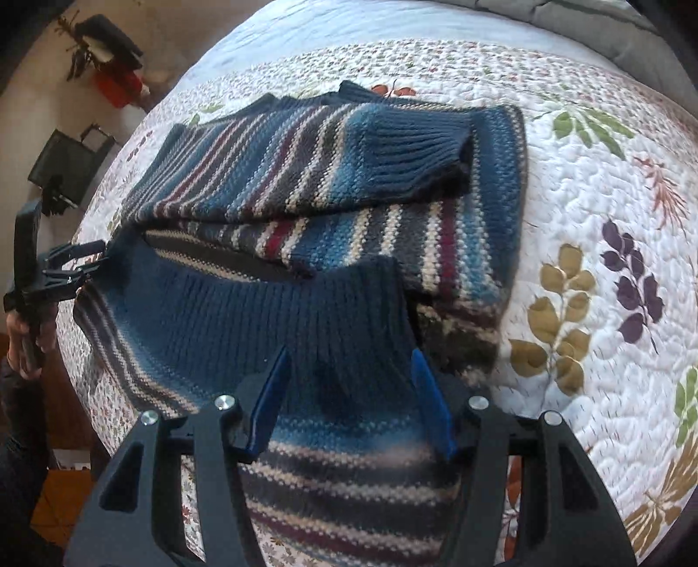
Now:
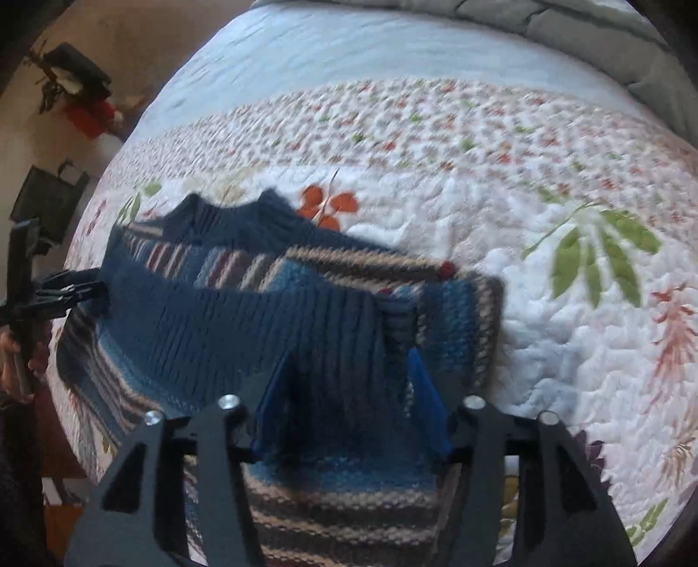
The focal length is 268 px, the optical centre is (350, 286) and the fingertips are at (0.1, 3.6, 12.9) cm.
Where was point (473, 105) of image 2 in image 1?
[490, 55]
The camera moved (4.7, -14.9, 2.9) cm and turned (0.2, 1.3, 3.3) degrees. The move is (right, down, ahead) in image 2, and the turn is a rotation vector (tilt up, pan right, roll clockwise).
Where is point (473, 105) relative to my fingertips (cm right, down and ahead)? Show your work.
In image 1: (490, 55)
Lens distortion: too large to triangulate
Estimated depth ~ 19.7 cm
Right of the camera ~ 12.0 cm
Down from the camera ~ -17.6 cm
Offset = (right, down, depth) - fingertips = (12.0, -17.6, 19.7) - (0.1, 3.6, 12.9) = (11.9, -21.2, 6.8) cm
Would the fingertips close on that exact spot? no
